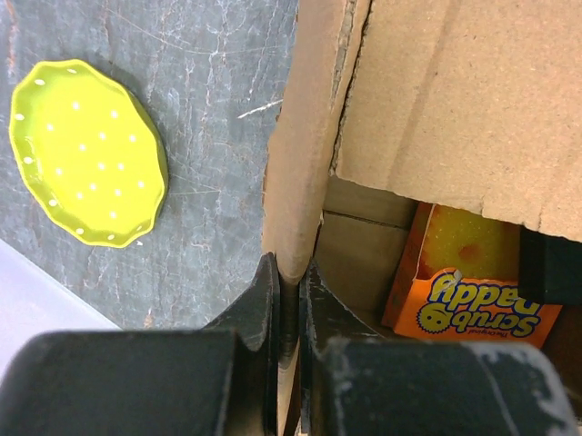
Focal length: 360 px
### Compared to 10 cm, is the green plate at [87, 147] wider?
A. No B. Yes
B.

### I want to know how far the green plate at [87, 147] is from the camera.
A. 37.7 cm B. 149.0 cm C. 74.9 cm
A.

